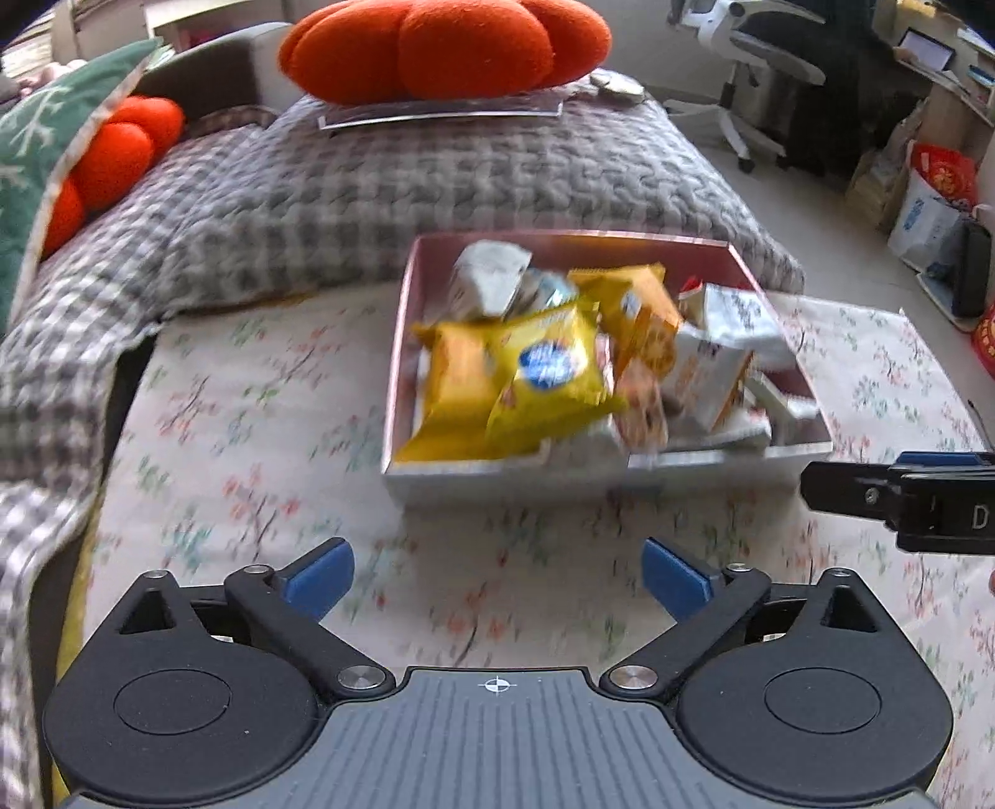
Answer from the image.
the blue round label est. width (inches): 1
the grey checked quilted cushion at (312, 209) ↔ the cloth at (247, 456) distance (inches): 8
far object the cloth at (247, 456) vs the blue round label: cloth
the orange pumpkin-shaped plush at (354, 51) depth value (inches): 12
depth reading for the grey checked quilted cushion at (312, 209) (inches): 12
